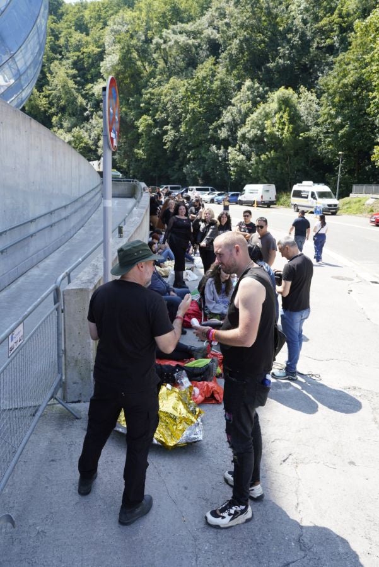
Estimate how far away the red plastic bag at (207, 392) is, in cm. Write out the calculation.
Edges: (192, 391), (223, 391)
Real size ≈ 32.5 cm
Apparent size = 223 - 192 = 31 px
Focal length ≈ 450 px
Depth = focal length * real size / apparent size = 450 * 32.5 / 31 = 471.8 cm
